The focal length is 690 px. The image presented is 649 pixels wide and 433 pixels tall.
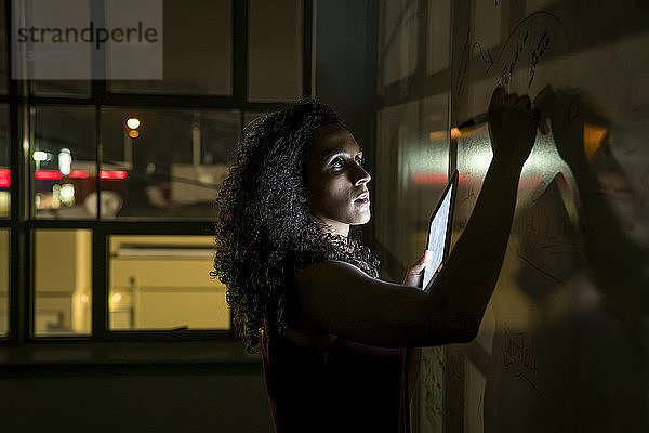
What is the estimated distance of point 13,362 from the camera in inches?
132

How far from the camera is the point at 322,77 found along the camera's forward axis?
11.4ft

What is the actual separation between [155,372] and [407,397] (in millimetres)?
2340

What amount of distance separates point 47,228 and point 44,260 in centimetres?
17

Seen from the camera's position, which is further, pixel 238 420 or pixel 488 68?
pixel 238 420

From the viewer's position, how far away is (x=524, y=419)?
124 centimetres

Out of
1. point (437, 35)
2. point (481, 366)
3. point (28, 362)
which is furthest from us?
point (28, 362)

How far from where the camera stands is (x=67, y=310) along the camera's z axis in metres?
3.66

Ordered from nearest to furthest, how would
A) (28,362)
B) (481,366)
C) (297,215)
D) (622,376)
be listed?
(622,376) < (297,215) < (481,366) < (28,362)

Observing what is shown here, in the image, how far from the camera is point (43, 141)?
3.58 meters

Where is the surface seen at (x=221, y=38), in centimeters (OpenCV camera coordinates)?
(-55, -94, 363)

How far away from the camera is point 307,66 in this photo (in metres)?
3.59

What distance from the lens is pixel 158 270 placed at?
3.71 m

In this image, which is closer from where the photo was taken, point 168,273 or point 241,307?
point 241,307

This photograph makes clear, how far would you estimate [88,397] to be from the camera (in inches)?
134

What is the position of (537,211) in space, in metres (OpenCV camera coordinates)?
(0.37, -0.01, 1.18)

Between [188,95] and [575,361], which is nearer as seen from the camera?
[575,361]

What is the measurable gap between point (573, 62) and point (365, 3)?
2.63 metres

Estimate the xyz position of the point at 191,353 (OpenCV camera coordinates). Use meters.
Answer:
(-0.68, 0.70, 3.50)

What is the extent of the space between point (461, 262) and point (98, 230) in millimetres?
3007

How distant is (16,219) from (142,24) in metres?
1.19

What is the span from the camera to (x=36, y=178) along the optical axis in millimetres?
3586

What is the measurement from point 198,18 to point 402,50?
1.42 m
